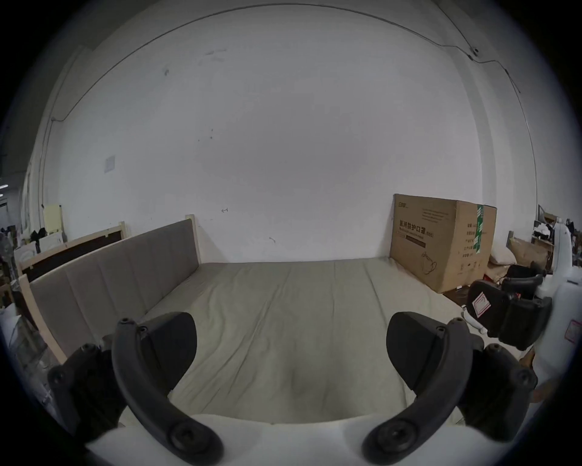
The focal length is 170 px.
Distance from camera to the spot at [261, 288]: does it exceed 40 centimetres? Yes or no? Yes.
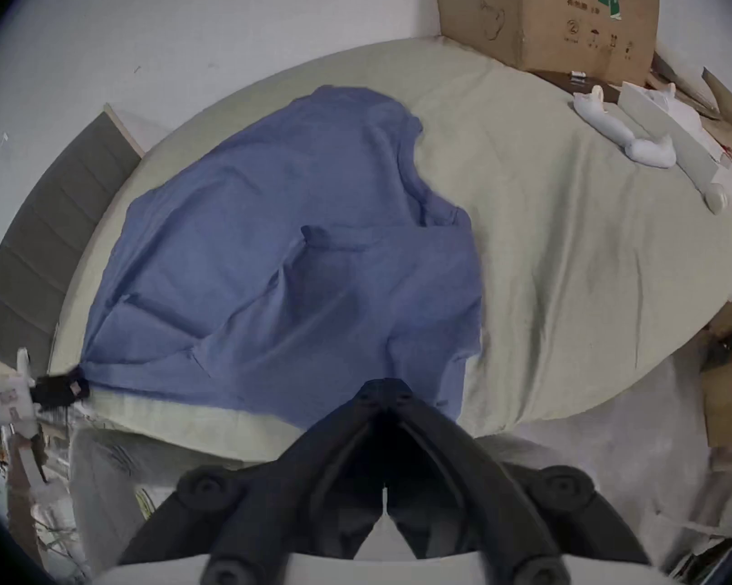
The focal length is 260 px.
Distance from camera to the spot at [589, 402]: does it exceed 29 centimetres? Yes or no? No.
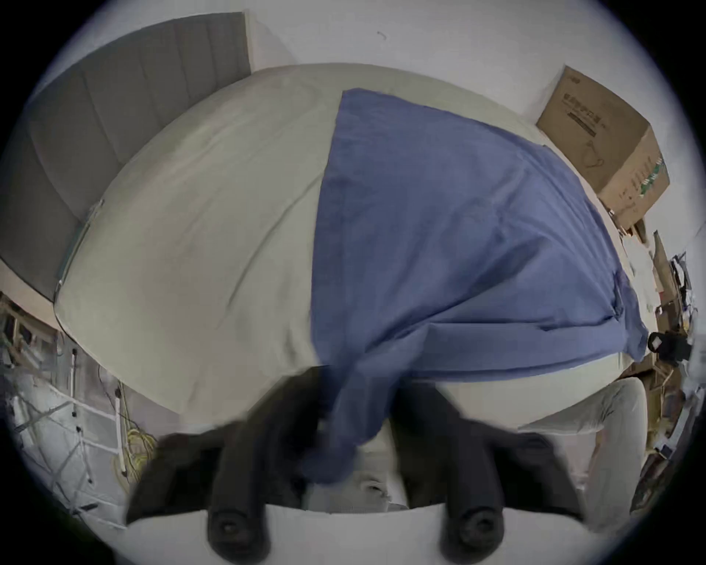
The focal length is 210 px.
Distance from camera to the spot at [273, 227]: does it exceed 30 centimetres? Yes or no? No.
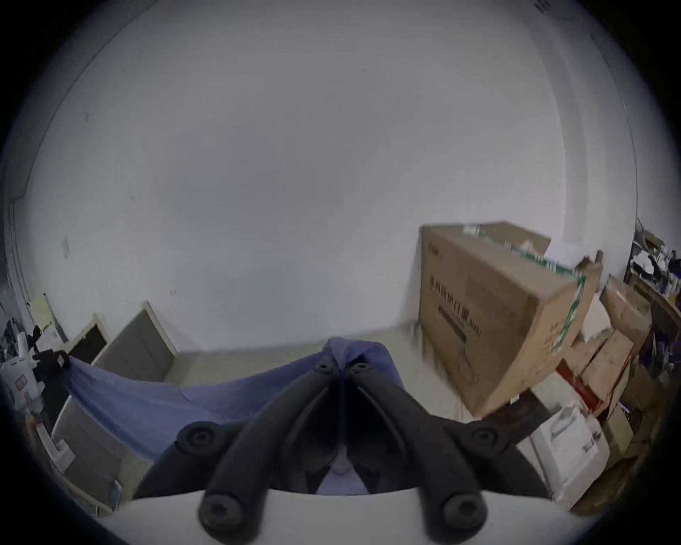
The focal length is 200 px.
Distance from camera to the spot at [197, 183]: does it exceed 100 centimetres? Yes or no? No.
